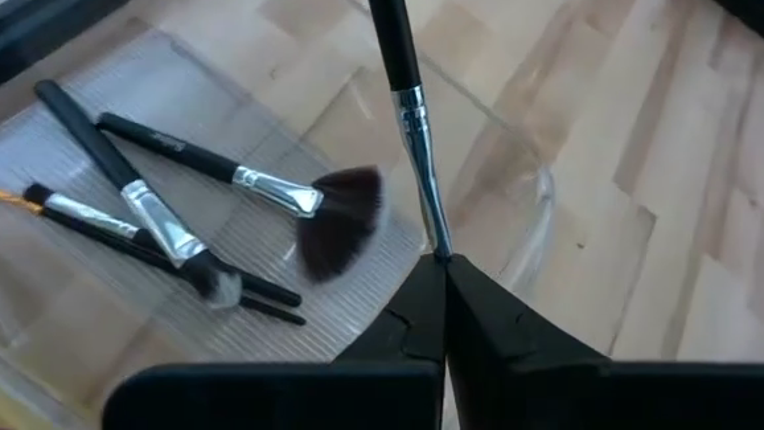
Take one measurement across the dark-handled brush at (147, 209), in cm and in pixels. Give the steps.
Physical size ≈ 14.7 cm
Edges: (36, 93), (237, 303)
Apparent size = √((237 - 36)² + (303 - 93)²) = 291 px
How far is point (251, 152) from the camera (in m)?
0.238
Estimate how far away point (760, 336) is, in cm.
30.3
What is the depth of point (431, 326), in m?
0.068
